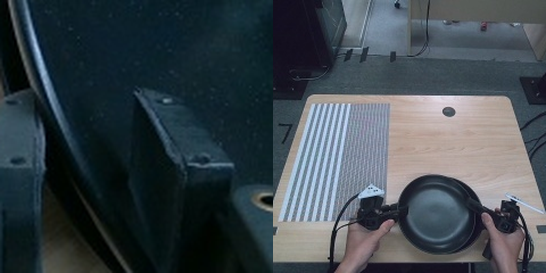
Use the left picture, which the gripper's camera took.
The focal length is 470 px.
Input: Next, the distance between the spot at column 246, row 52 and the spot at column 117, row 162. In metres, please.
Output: 0.118
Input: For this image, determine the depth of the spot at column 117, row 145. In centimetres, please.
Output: 12.6
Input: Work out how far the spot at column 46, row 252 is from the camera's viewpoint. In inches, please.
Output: 5.9
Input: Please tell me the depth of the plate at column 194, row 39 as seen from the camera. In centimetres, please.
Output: 19.8
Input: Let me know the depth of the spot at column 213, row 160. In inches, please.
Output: 3.1
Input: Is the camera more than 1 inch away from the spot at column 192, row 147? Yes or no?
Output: yes
